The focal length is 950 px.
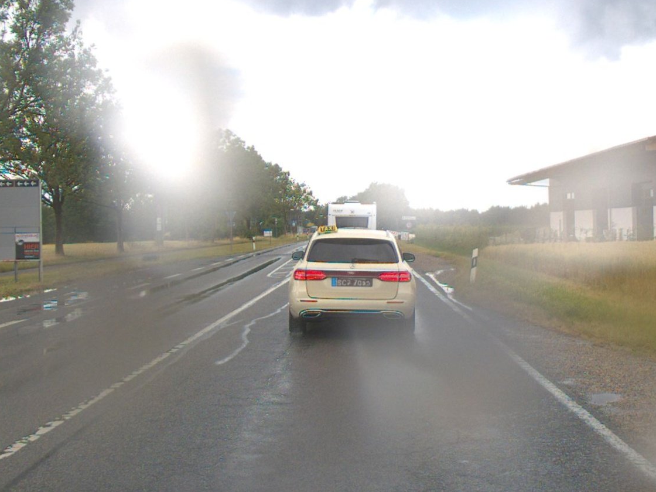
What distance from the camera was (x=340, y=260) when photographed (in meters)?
12.8

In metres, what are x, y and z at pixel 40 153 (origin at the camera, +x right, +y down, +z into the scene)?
(-12.60, -3.87, 42.04)

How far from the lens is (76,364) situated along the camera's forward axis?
11.0 metres

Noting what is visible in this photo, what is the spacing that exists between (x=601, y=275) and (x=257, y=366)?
19225mm

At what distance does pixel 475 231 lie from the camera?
6269 centimetres

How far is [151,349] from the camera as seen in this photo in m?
12.1

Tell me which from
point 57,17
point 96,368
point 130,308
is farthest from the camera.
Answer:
point 57,17

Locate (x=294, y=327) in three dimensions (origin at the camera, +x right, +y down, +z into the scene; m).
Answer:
(-0.46, 1.05, 12.87)

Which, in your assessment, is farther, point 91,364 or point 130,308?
point 130,308

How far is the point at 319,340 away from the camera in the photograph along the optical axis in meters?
12.7

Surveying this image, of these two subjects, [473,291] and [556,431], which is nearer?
[556,431]

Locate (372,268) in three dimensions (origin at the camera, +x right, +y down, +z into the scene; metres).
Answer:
(0.60, 0.29, 12.73)

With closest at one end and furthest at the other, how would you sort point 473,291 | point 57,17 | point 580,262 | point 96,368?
point 96,368, point 473,291, point 580,262, point 57,17

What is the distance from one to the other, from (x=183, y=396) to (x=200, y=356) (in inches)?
105

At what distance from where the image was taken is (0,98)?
39.8 m

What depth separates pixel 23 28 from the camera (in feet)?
136

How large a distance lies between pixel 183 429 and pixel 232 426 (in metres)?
0.42

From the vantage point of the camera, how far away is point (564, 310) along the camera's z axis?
1624 centimetres

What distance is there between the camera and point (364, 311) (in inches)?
498

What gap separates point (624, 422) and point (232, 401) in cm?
335

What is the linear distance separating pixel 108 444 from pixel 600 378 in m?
5.50

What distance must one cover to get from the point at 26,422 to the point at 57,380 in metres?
2.14
